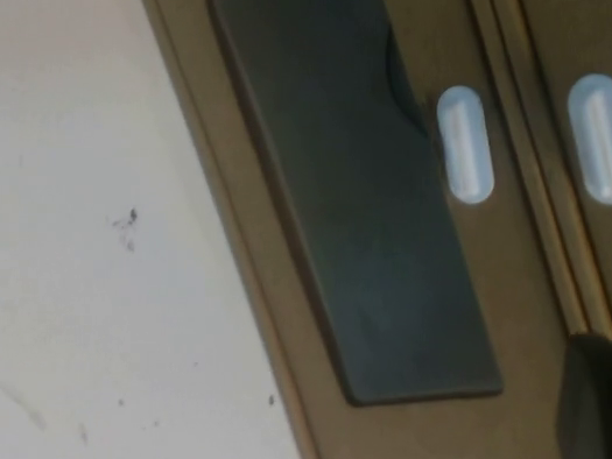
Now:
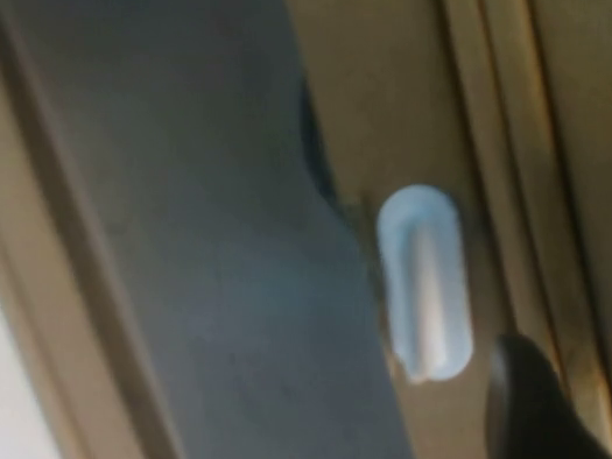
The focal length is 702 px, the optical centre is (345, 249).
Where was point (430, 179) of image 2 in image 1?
[465, 82]
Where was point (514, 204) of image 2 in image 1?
[510, 90]
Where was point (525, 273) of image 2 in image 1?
[519, 130]
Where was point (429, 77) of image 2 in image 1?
[461, 24]
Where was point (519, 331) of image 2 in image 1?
[518, 166]
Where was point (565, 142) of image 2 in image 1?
[534, 51]
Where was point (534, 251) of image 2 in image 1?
[523, 116]
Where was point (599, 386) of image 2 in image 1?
[564, 192]
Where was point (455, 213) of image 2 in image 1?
[479, 100]
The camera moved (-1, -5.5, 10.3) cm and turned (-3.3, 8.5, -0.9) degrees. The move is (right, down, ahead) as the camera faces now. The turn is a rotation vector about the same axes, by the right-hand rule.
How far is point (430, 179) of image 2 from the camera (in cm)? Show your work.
Match in image 1: (465, 82)
Lens distortion: small
Without the rotation = (465, 82) rotated by (3.3, -8.5, 0.9) degrees = (364, 42)
Disparity in y = 42 - 179 = -137 px
Pixels from centre = 42 - 249 = -207 px
Depth = (focal length × move down - pixels from centre × move ahead) / disparity = (702 × (-5.5) - (-207) × 10.3) / (-137) = (-3861 - (-2132.1)) / (-137) = -1728.9 / (-137) = 12.6 cm
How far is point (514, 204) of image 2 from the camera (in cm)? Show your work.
Match in image 1: (510, 90)
Lens distortion: small
Without the rotation = (510, 90) rotated by (3.3, -8.5, 0.9) degrees = (407, 53)
Disparity in y = 53 - 204 = -151 px
Pixels from centre = 53 - 249 = -196 px
Depth = (focal length × move down - pixels from centre × move ahead) / disparity = (702 × (-5.5) - (-196) × 10.3) / (-151) = (-3861 - (-2018.8)) / (-151) = -1842.2 / (-151) = 12.2 cm
